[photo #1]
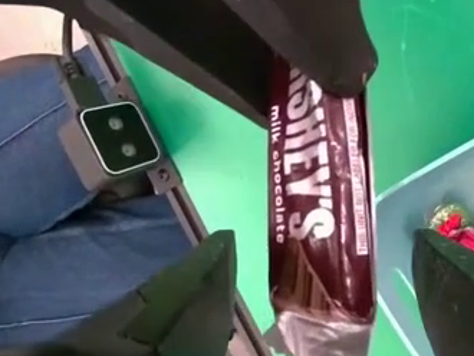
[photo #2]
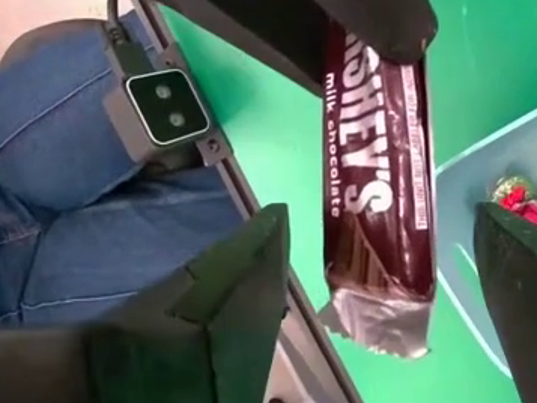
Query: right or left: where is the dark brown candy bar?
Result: right
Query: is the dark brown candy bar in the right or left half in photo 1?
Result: right
